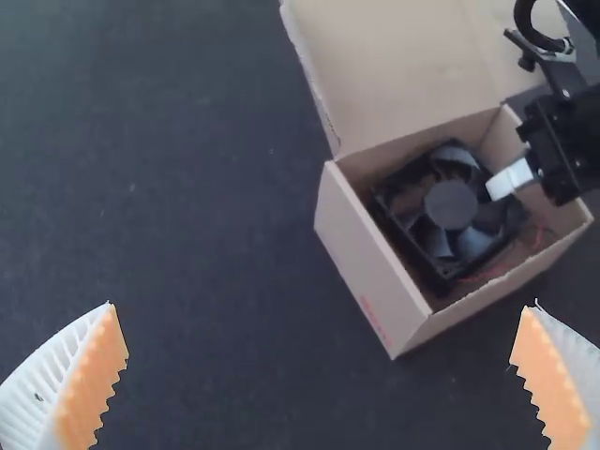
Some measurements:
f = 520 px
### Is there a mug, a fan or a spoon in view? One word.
Fan

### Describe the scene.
An open cardboard box sits on a dark surface with a black cooling fan inside it. Another black device with a white tip reaches into the box from the right. Two ribbed white and orange gripper fingers show at the lower corners.

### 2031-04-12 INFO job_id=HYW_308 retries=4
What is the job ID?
The job ID is HYW_308.

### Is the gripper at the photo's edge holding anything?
No, the gripper's fingers are open with nothing between them in their grasp.

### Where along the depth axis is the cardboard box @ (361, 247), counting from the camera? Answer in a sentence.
In camera coordinates, the cardboard box @ (361, 247) has a depth of 0.351 meters.

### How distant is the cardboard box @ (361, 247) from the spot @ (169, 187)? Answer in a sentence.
The cardboard box @ (361, 247) lies at a distance from the spot @ (169, 187) of about 0.182 meters.

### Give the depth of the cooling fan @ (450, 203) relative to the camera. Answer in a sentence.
The cooling fan @ (450, 203) lies at roughly 0.368 meters from the camera.

